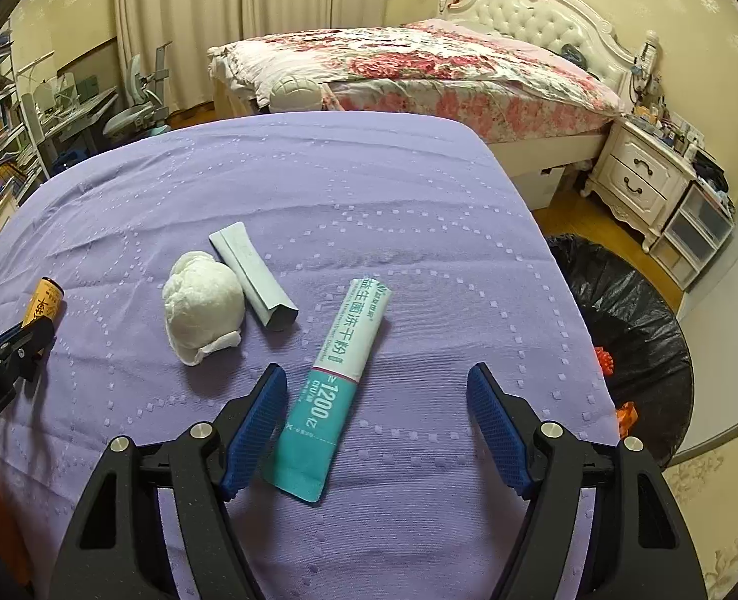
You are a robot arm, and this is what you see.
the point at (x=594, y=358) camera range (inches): 5
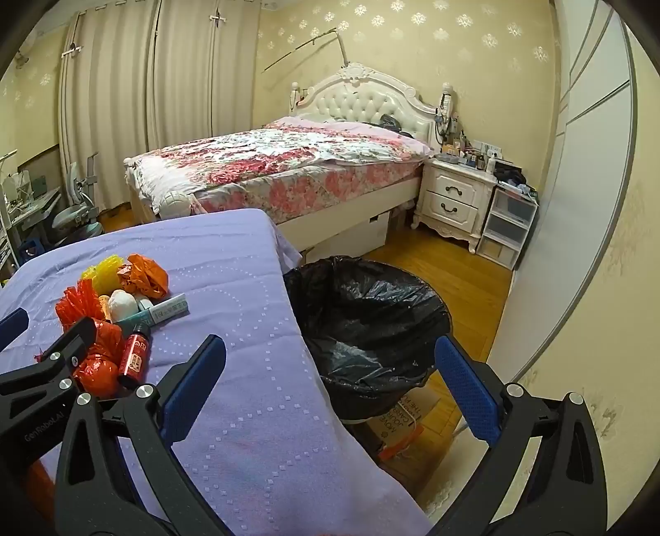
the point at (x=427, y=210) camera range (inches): 69
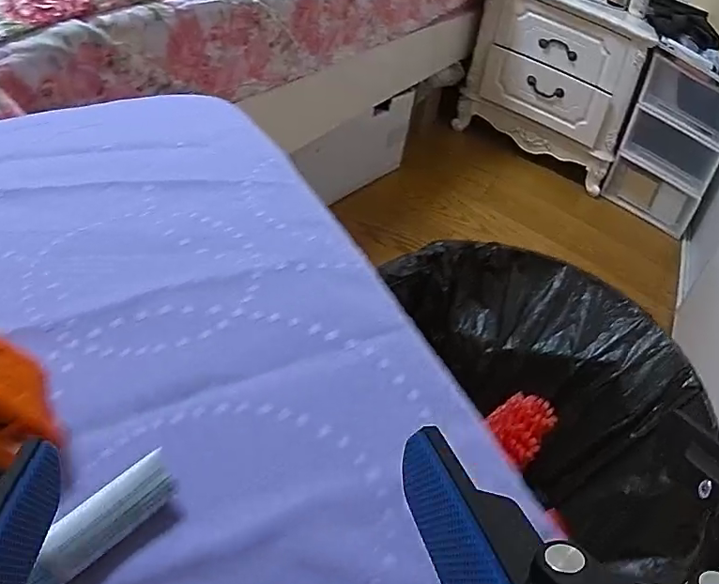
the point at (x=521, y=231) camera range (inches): 59
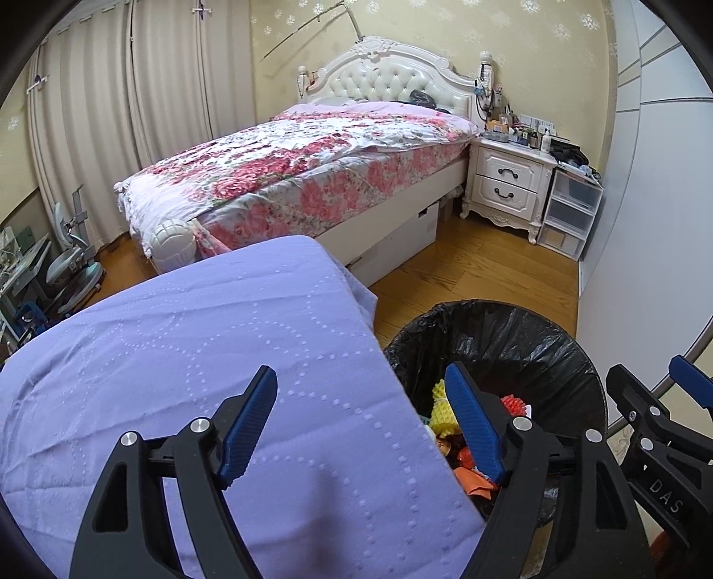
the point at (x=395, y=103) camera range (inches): 58
